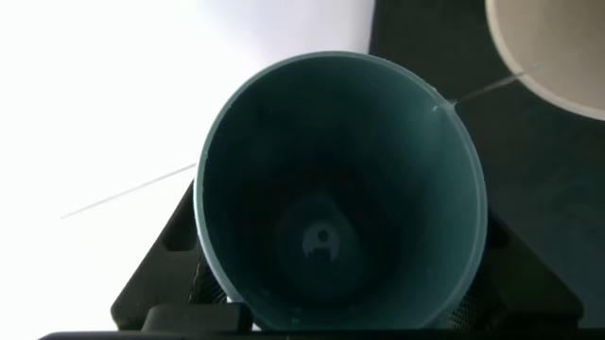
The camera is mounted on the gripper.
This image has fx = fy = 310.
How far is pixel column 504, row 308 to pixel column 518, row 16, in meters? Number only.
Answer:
0.102
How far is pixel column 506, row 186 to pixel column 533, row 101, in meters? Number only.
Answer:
0.061
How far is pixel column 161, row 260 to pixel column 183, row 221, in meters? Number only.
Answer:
0.014
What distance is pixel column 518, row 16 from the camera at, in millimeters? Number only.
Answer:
109
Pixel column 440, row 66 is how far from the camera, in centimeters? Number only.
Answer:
24.4
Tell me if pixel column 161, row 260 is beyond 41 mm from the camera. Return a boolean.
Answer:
True
